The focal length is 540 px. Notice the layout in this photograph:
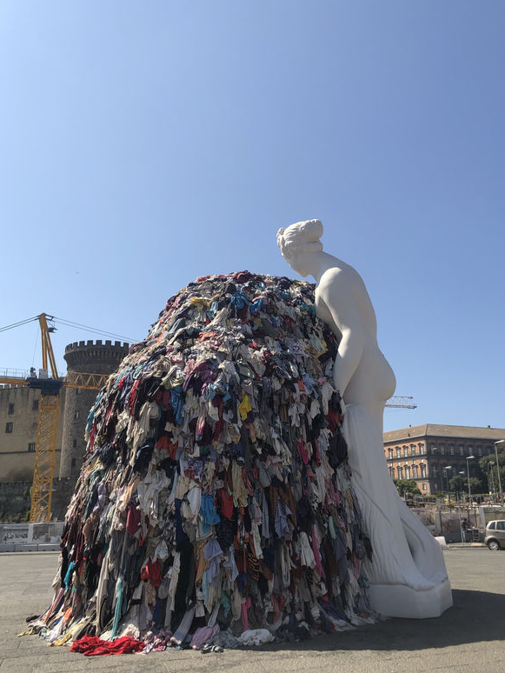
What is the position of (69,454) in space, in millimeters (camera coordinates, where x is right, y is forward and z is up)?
(-16122, 47358, -10362)

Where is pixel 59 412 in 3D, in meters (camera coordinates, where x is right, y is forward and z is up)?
(-20.09, 56.05, -7.93)

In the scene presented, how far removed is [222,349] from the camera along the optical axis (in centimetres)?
614

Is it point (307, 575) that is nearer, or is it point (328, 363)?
point (307, 575)

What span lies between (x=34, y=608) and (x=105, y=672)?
13.0ft

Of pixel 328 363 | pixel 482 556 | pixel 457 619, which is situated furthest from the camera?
pixel 482 556

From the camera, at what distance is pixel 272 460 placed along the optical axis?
18.6 ft

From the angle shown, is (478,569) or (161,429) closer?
(161,429)

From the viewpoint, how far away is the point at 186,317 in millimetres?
7006

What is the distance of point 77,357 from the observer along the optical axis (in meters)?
50.2

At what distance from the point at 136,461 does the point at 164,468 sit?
0.29 m

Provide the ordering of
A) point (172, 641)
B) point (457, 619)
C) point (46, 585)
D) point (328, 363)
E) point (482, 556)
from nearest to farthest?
point (172, 641) < point (457, 619) < point (328, 363) < point (46, 585) < point (482, 556)

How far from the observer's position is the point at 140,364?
6433 millimetres

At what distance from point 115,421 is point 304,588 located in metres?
2.74

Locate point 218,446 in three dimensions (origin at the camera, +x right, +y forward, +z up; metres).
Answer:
(-0.34, 5.47, -1.11)

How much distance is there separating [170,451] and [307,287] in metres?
3.63

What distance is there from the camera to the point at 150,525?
521 centimetres

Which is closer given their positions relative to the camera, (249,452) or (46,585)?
(249,452)

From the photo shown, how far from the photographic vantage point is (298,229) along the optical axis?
25.7 ft

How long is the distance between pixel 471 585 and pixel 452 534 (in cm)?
1891

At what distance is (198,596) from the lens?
4.97 meters

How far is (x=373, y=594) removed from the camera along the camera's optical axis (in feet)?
19.9

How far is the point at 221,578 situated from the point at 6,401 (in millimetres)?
57007
